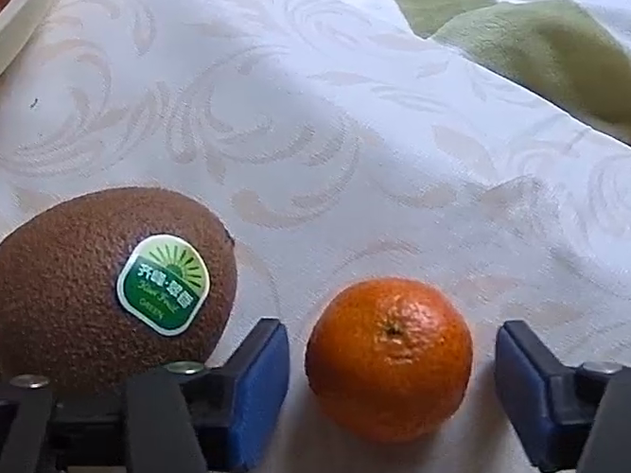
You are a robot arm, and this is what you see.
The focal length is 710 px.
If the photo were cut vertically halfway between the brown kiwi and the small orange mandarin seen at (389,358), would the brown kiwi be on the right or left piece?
left

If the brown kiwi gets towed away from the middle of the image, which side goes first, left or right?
left

